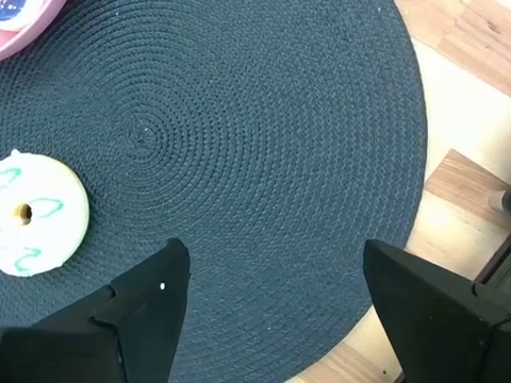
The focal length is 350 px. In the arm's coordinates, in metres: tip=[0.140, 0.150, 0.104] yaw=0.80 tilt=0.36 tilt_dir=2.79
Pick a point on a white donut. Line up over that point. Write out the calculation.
White donut: at (27, 202)
Where the gripper would land: (287, 217)
Offset right in the image ≈ -0.170 m
Offset up in the image ≈ 0.009 m
Image right, in the arm's axes = (cos(yaw), sin(yaw)) = (cos(0.80), sin(0.80)) = (0.697, 0.717)
Image up, in the arm's axes = (-sin(yaw), cos(yaw)) = (-0.717, 0.697)
Move = offset right × image right + offset up × image up = -0.170 × (0.697, 0.717) + 0.009 × (-0.717, 0.697) = (-0.125, -0.116) m
Target = tip + move = (0.140, 0.150) + (-0.125, -0.116) = (0.015, 0.034) m
Distance to move = √((-0.125)² + (-0.116)²) = 0.171 m
Already lined up (within 0.02 m)? 0.171 ≥ 0.02, so no
